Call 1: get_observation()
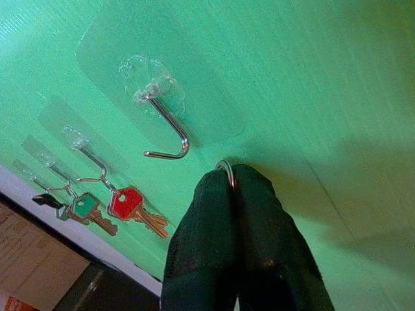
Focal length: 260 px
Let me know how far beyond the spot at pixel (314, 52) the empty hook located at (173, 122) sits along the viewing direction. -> 36 mm
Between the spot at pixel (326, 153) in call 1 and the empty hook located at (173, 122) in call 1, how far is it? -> 52 mm
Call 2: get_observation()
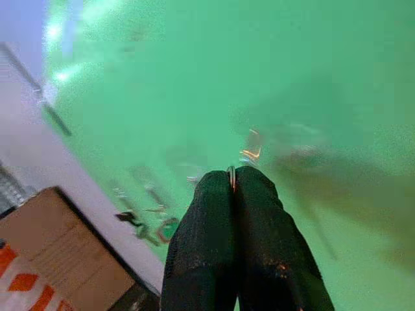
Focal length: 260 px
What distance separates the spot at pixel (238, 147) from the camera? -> 128 mm
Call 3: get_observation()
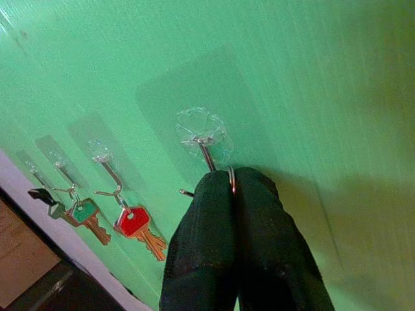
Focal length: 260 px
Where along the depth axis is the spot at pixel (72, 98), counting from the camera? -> 133 mm
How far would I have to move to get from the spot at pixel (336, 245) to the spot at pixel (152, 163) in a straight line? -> 87 mm
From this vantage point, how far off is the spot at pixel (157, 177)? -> 134 mm
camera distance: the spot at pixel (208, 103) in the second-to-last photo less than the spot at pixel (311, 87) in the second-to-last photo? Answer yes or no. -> no
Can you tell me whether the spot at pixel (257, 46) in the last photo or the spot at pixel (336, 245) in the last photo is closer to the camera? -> the spot at pixel (257, 46) in the last photo
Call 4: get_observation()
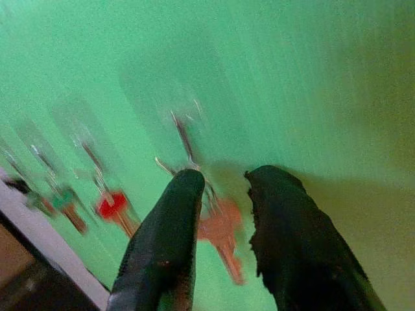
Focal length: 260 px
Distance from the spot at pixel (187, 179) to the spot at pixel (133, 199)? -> 92 mm
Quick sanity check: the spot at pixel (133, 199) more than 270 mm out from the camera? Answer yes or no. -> no
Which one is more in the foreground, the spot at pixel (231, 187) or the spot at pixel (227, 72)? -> the spot at pixel (227, 72)
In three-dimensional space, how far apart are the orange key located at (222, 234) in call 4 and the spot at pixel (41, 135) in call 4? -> 155 mm
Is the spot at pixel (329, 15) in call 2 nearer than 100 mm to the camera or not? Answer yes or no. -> yes
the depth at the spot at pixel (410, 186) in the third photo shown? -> 67 mm
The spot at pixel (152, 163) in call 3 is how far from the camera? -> 128 mm
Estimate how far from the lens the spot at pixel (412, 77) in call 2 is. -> 70 mm
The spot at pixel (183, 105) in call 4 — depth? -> 99 mm
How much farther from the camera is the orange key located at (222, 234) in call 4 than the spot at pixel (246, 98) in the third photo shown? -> 48 mm
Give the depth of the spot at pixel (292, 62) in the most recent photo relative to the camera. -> 70 mm
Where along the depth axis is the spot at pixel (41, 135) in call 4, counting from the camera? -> 190 mm
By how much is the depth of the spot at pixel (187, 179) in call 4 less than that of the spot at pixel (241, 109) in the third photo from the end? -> 21 mm
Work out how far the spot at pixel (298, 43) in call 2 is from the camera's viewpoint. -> 83 mm
